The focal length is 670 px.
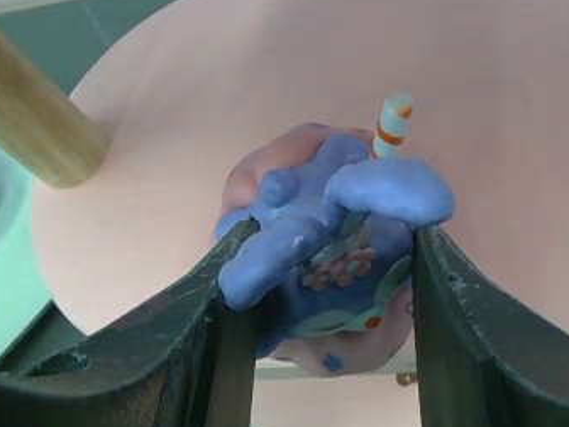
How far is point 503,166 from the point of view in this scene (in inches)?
8.29

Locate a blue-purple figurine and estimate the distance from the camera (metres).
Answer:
[324,226], 0.129 metres

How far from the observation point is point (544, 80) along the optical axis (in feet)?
0.721

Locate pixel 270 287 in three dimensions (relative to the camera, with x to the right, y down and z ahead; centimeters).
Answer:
(-0.2, 1.3, 12.0)

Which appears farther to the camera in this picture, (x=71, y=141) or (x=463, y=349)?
(x=71, y=141)

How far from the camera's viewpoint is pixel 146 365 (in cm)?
7.6

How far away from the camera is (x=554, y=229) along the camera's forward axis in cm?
19.6

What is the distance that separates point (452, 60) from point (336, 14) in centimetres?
5.7

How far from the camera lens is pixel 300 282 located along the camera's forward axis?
0.135 m

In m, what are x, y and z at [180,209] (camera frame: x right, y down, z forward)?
(-0.037, -0.002, 0.247)

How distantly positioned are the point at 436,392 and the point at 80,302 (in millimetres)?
166

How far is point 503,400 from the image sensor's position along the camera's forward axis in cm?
6.3

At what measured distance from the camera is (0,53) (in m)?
0.221

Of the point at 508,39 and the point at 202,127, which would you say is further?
the point at 202,127

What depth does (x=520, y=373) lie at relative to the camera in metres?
0.070

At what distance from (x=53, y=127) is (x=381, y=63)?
0.123m

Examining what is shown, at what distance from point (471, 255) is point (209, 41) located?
14.9 centimetres
